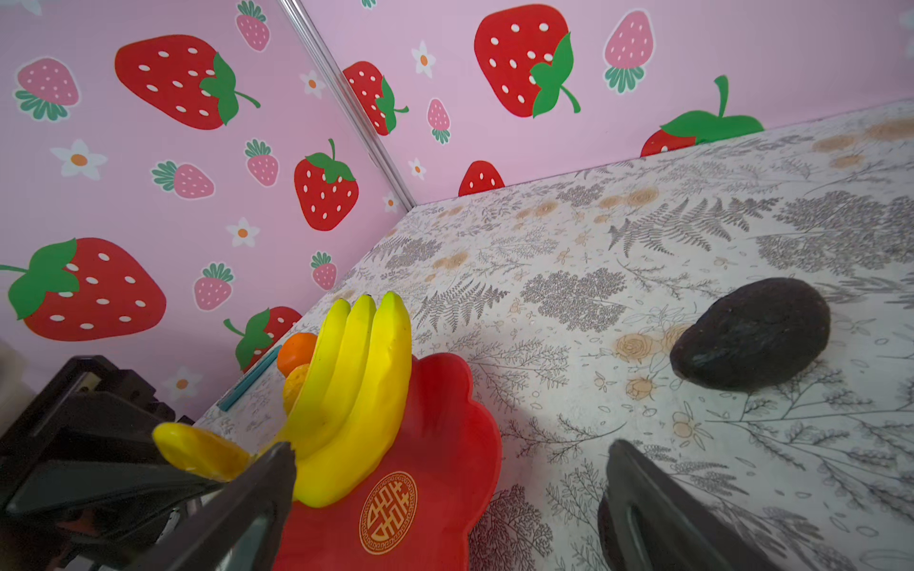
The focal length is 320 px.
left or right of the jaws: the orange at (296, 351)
Left
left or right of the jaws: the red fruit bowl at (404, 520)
Left
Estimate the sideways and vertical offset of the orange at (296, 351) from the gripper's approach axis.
Left by 23.3 cm, down by 21.2 cm
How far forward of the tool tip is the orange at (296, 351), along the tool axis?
About 31.5 cm
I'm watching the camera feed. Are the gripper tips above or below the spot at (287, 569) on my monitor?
Above
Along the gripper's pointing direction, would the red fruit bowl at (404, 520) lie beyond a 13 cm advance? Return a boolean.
False
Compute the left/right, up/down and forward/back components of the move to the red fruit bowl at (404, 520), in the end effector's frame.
Left by 3.8 cm, down by 18.6 cm, forward by 8.5 cm
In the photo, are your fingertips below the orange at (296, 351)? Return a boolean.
True
